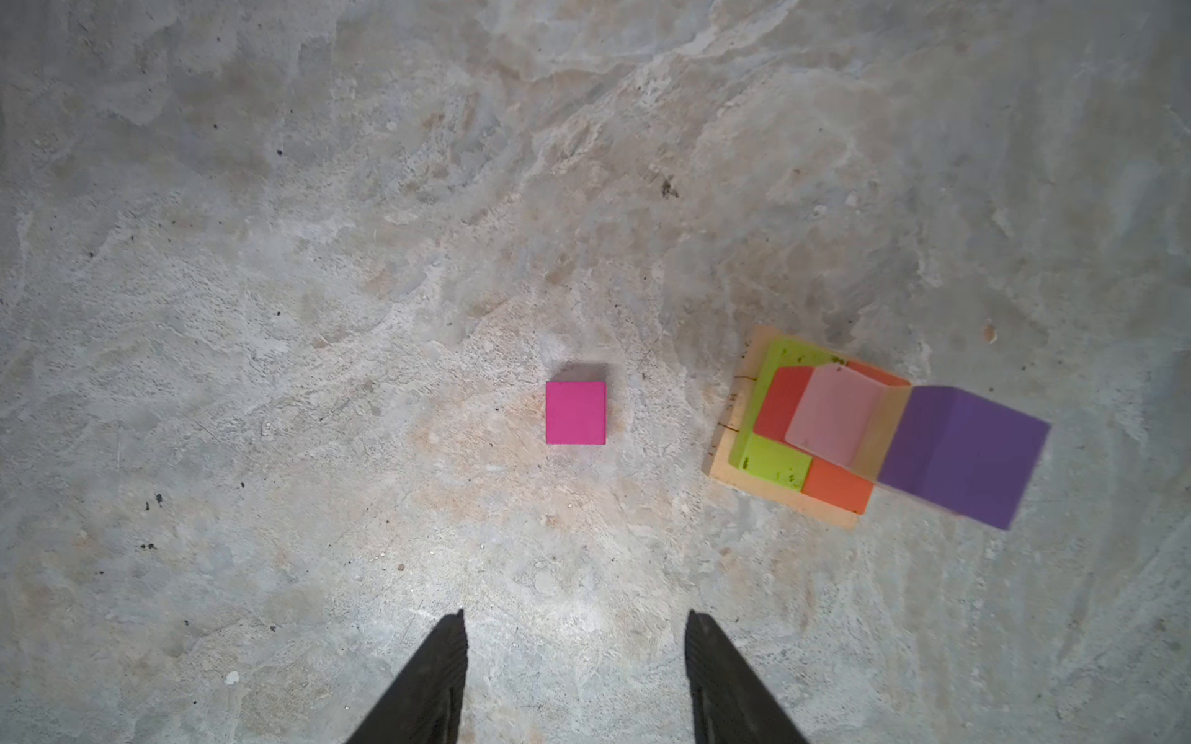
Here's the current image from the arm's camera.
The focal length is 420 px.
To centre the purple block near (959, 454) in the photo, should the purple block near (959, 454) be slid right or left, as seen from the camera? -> left
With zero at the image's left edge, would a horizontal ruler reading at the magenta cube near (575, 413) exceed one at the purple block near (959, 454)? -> no
